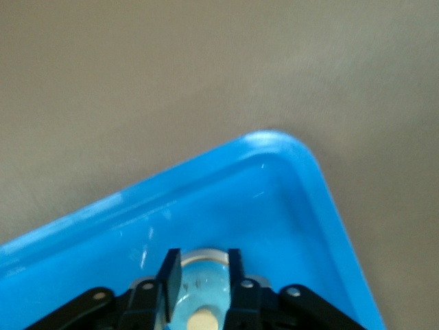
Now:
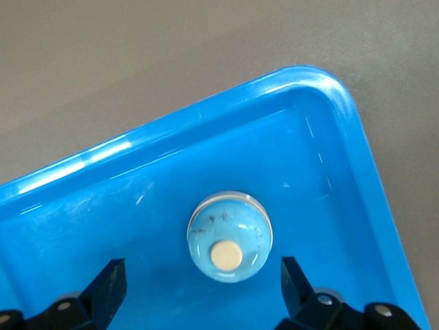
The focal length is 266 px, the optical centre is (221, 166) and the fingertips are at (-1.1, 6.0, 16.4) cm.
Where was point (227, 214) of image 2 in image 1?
[201, 281]
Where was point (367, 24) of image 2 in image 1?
[326, 81]
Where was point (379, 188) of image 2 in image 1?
[347, 245]
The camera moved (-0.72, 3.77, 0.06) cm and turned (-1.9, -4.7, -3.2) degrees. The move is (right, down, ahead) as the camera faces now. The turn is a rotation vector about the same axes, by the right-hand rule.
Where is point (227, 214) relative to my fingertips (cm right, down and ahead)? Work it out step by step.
In image 1: (201, 281)
Lens distortion: small
Without the rotation = (201, 281) rotated by (1.9, 4.7, 3.2) degrees = (217, 270)
Shift in y = 270 - 214 = 56 px
Pixels from centre = 270 - 166 = 104 px
Depth = (focal length · move down - pixels from centre · move ahead) / shift = (266 · 3.77 - 104 · 0.06) / 56 = (1002.82 - 6.24) / 56 = 996.58 / 56 = 17.8 cm
Right of the camera = (x - centre x) · depth / focal length = (227 - 221) · 17.8 / 266 = 0.4 cm
Down from the camera = (y - centre y) · depth / focal length = (214 - 166) · 17.8 / 266 = 3.2 cm
From the fingertips = (right, down, depth) - fingertips = (0.4, 3.2, 17.8) - (-1.1, 6.0, 16.4) = (1.5, -2.8, 1.4) cm
Would the fingertips close on that exact spot? no
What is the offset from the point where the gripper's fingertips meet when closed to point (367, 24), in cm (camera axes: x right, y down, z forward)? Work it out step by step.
In image 1: (326, 81)
Lens distortion: small
Without the rotation = (326, 81) rotated by (1.9, 4.7, 3.2) degrees = (359, 75)
Shift in y = 75 - 24 = 51 px
Pixels from centre = 75 - 166 = -91 px
Depth = (focal length · move down - pixels from centre · move ahead) / shift = (266 · 3.77 - (-91) · 0.06) / 51 = (1002.82 - (-5.46)) / 51 = 1008.28 / 51 = 19.8 cm
Right of the camera ≈ 11.0 cm
Down from the camera ≈ -10.7 cm
From the fingertips = (right, down, depth) - fingertips = (11.0, -10.7, 19.8) - (-1.1, 6.0, 16.4) = (12.1, -16.7, 3.4) cm
Would the fingertips close on that exact spot? no
